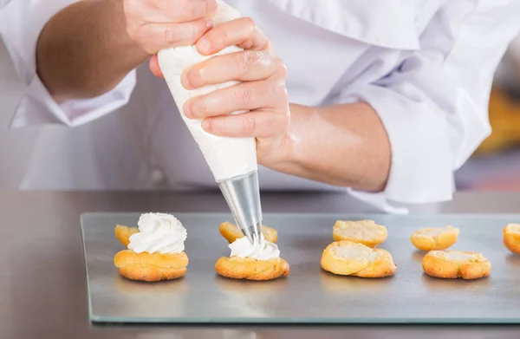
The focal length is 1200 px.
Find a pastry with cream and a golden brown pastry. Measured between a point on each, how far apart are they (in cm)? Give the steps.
Pastry with cream: at (152, 249), depth ≈ 89.0 cm
Golden brown pastry: at (357, 260), depth ≈ 89.0 cm
Difference across the image ≈ 15.1 cm
Depth difference = 89.0 − 89.0 = 0.0 cm
Straight-line distance = √(difference across the image² + depth difference²) = √(15.1² + 0.0²) = 15.1 cm
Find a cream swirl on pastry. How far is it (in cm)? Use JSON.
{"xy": [159, 234], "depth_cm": 89.8}
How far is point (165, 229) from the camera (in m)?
0.903
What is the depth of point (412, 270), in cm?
92.2
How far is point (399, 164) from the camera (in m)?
1.173
